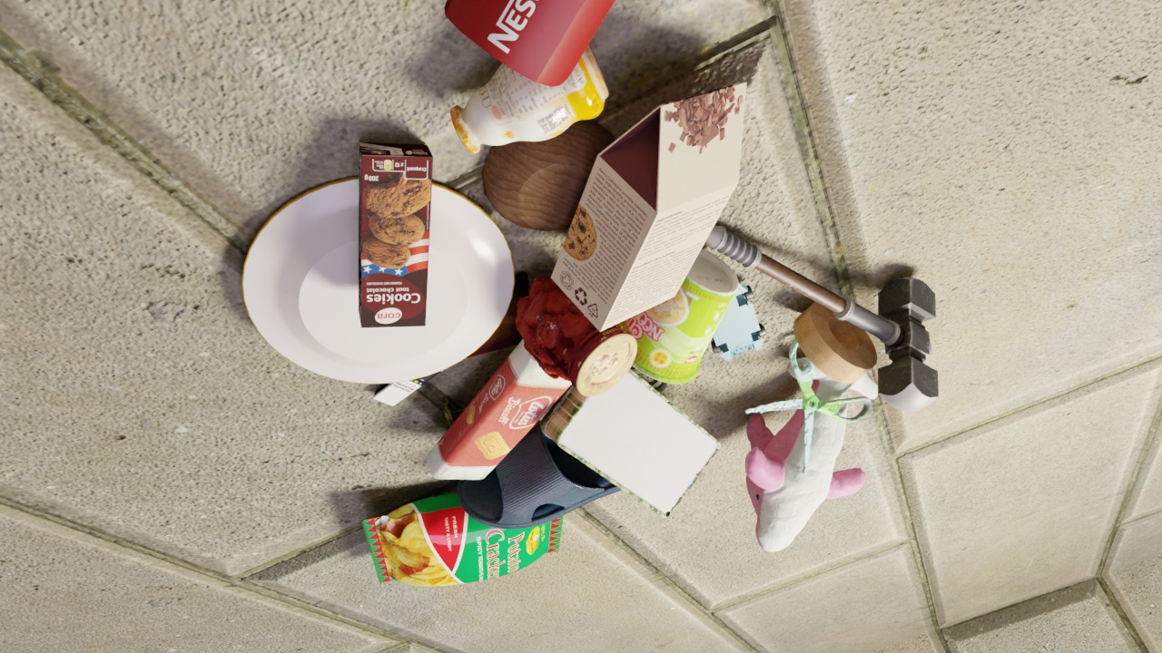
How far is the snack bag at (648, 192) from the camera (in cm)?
66.5
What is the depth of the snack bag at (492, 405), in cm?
88.4
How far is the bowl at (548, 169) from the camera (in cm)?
67.8
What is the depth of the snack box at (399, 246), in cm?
64.9
